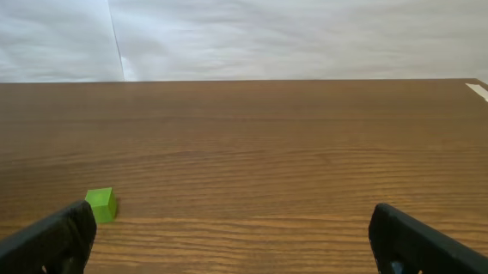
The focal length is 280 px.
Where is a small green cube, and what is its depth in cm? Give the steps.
Location: (100, 197)
Edge pixels: (99, 189), (103, 222)
Size in the image = √((103 − 99)² + (222 − 189)²) = 33 px
True size ≈ 3.6 cm
Distance = focal length × true size / size in the image = 280 × 3.6 / 33 = 30.5 cm
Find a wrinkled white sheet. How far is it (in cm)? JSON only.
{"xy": [36, 31], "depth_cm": 56.8}
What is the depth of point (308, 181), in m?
0.357
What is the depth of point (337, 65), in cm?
61.1
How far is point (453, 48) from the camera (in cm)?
59.0
